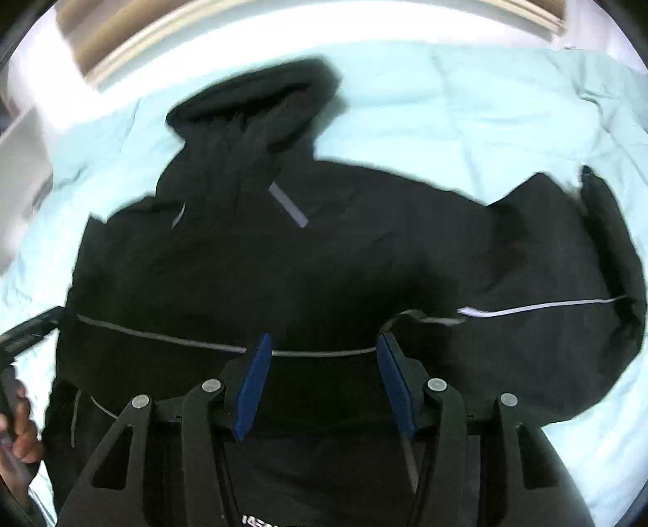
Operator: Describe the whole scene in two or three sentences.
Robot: A black jacket with thin pale trim lines is spread out on a light blue, slightly wrinkled cover. Black gripper jaws with blue tips reach in from the bottom of the view, and part of a hand holding a dark device shows at the left edge. Curved beige and white shapes are visible along the top.
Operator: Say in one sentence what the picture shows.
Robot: A gripper with blue-tipped jaws is positioned over a dark garment laid out on a light blue bed-like surface.
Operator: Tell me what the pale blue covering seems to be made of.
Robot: Soft fabric
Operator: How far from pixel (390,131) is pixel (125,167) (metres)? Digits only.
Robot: 0.501
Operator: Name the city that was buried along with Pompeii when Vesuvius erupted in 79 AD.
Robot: Herculaneum
